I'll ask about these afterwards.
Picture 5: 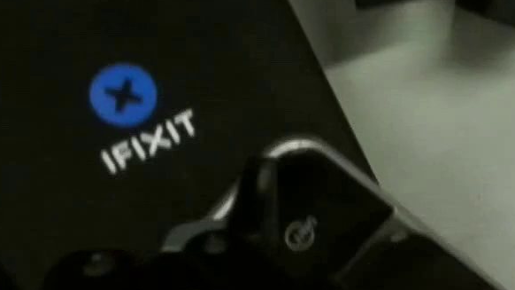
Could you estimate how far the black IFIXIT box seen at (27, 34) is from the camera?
around 20.7 centimeters

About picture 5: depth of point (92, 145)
around 22.0 centimeters

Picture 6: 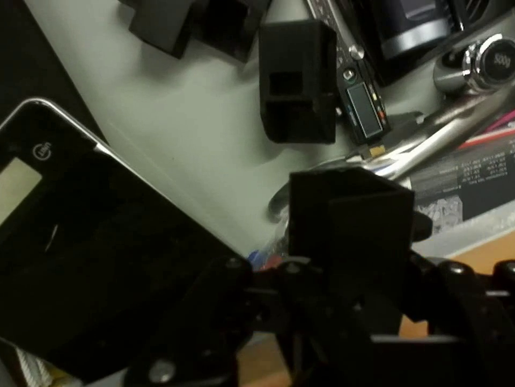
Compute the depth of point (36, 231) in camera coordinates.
around 28.3 centimeters

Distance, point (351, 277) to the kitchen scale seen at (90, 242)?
around 21.4 centimeters

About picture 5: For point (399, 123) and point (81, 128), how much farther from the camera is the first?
around 4.0 centimeters

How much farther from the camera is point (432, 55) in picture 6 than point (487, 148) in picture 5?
4.2 centimeters

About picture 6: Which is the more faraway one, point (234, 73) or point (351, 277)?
point (234, 73)

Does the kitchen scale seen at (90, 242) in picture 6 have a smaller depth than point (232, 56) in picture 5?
no

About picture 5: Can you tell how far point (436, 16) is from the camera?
around 24.3 centimeters

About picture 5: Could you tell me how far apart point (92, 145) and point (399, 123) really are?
around 11.7 centimeters

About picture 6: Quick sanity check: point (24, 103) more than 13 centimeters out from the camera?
yes

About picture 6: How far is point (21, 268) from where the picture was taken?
around 28.5 centimeters

